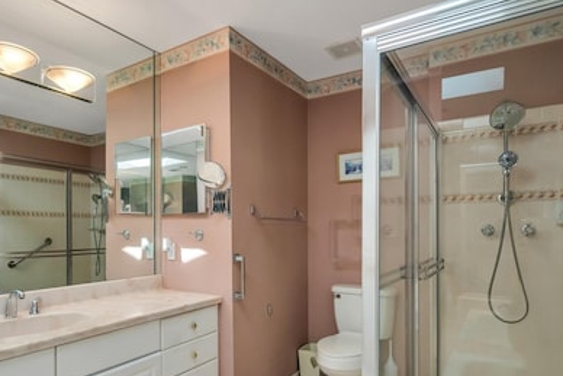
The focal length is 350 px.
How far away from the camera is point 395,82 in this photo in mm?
1536

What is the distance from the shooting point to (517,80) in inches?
90.1

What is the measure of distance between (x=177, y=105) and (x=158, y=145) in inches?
12.2

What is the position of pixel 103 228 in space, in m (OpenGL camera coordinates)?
(-1.16, -0.27, -2.13)

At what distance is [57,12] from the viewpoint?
1.88m

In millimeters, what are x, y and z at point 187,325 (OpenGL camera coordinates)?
(-528, -774, -1822)

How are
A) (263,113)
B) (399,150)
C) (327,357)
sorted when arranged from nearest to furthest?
(399,150)
(327,357)
(263,113)

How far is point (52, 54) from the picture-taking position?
76.6 inches

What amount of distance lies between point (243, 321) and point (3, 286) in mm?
1314

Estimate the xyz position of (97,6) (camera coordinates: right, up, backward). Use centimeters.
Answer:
(-101, 97, -193)

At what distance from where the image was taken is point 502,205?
222 centimetres

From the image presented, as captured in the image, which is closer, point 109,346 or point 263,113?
point 109,346

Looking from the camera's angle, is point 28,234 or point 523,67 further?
point 523,67

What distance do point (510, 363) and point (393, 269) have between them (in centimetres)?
126

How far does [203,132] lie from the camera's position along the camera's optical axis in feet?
7.27

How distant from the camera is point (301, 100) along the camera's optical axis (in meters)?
3.02

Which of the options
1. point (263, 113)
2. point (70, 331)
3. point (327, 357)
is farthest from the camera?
point (263, 113)

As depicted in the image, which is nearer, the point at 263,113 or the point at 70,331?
the point at 70,331

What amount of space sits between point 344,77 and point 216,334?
7.14 ft

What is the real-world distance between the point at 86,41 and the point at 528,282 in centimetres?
297

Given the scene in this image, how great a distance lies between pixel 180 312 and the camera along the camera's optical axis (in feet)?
5.84

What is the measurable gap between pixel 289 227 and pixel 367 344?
1.54 meters

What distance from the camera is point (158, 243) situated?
233 centimetres
